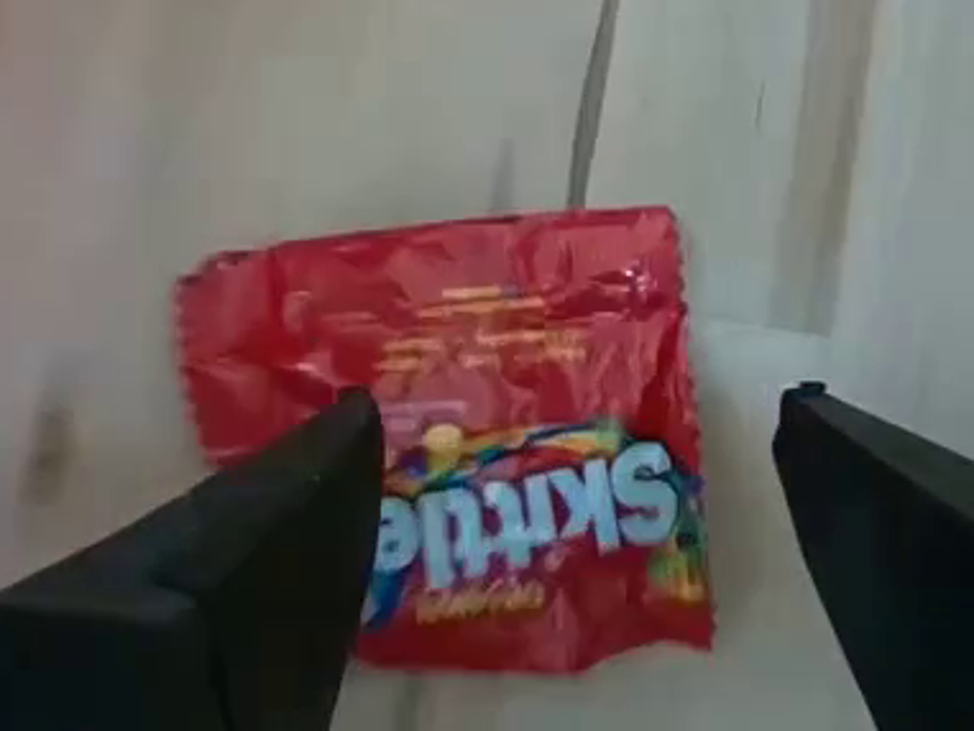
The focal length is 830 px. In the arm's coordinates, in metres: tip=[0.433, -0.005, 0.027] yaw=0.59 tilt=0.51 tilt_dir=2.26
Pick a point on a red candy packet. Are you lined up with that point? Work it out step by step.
Red candy packet: pixel (499, 320)
Where the gripper would land: (583, 421)
Gap right in the picture: about -0.013 m
Gap up in the picture: about 0.016 m
Picture right, in the arm's axes = (cos(yaw), sin(yaw)) = (cos(0.59), sin(0.59)) = (0.831, 0.556)
Picture up, in the arm's axes = (-sin(yaw), cos(yaw)) = (-0.556, 0.831)
Move = gap right * picture right + gap up * picture up = -0.013 * (0.831, 0.556) + 0.016 * (-0.556, 0.831) = (-0.020, 0.006) m
Target = tip + move = (0.433, -0.005) + (-0.020, 0.006) = (0.413, 0.001) m
Distance to move = sqrt((-0.020)^2 + 0.006^2) = 0.021 m
Lined up (within 0.02 m)? 0.021 >= 0.02, so no
